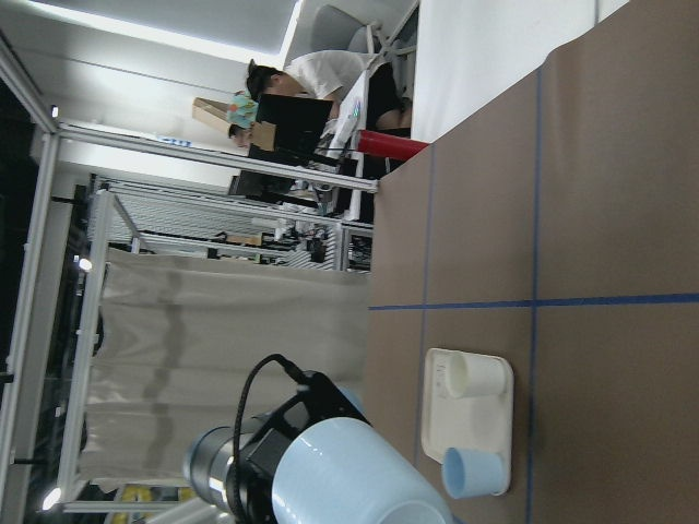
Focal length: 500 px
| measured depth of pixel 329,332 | 209.3 cm |
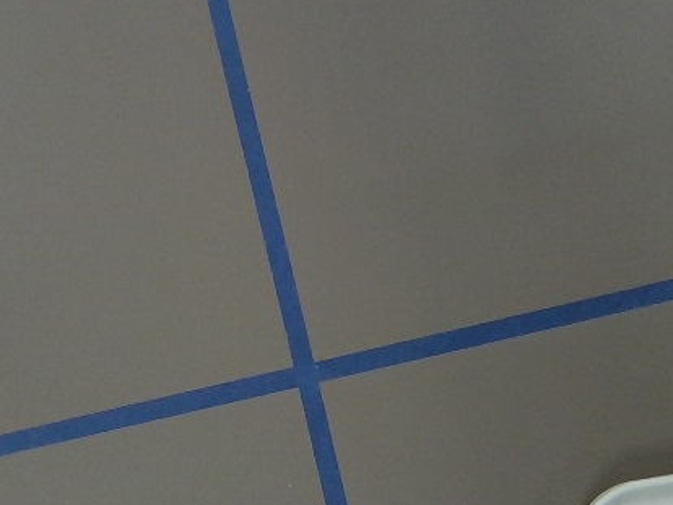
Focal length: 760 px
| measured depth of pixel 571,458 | 35.3 cm |
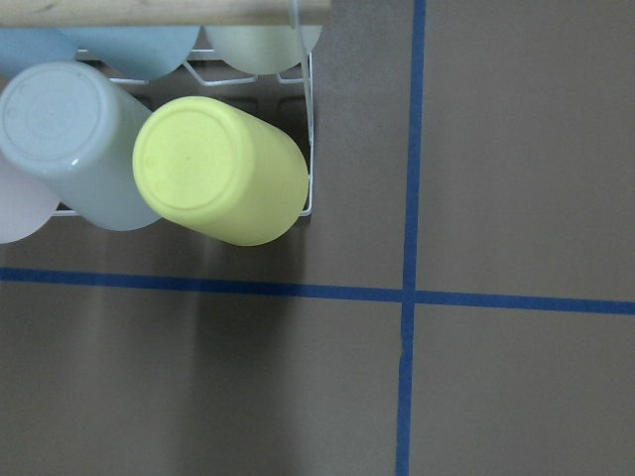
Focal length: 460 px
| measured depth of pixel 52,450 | 34.0 cm |
